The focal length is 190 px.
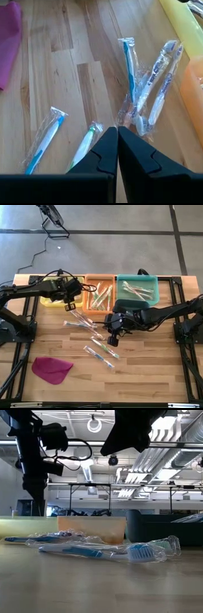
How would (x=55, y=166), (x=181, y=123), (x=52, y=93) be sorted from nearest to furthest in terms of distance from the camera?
(x=55, y=166) → (x=181, y=123) → (x=52, y=93)

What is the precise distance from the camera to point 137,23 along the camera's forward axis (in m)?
0.393

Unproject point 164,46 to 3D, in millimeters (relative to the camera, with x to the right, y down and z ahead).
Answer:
(119, -104, 354)

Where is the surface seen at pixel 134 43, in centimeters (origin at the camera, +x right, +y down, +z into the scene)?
(6.6, -11.4, 36.8)

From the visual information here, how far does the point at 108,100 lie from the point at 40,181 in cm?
28.2

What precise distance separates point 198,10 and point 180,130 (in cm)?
26.5

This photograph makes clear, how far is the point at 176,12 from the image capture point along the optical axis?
0.364m

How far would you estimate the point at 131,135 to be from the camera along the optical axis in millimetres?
90

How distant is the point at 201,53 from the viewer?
30.7cm

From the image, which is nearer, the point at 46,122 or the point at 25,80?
the point at 46,122

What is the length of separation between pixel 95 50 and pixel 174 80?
0.157m

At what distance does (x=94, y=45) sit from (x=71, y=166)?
229 mm

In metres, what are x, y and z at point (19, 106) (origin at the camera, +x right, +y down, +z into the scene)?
(-0.136, 0.008, 0.311)

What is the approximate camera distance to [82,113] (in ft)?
0.999

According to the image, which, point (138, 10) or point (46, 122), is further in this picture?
point (138, 10)

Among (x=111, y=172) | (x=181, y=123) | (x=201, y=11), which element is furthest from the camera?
(x=201, y=11)

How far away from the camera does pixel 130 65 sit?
334 millimetres

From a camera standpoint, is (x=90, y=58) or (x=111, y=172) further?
(x=90, y=58)

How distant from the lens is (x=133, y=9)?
0.412 m

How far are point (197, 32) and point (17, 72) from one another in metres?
0.318

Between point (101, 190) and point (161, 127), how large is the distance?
276 mm

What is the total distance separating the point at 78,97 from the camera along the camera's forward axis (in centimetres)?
31.8

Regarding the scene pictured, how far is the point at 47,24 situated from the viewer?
15.50 inches
